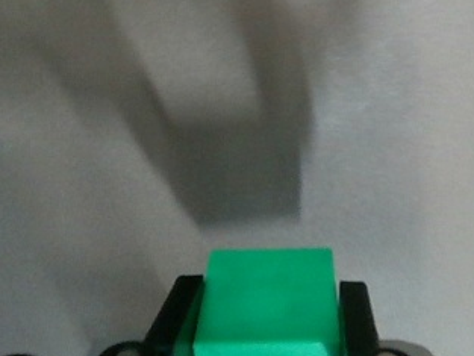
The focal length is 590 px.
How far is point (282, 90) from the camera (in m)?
0.168
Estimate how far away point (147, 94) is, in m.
0.164
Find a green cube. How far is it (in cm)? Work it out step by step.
Location: (267, 337)
Edge pixels: (194, 345), (339, 343)
Apparent size = sqrt((339 - 194)**2 + (345 - 343)**2) = 145 px
Physical size ~ 3.2 cm
Distance = focal length * physical size / apparent size = 590 * 3.2 / 145 = 13.0 cm
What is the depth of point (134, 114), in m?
0.167
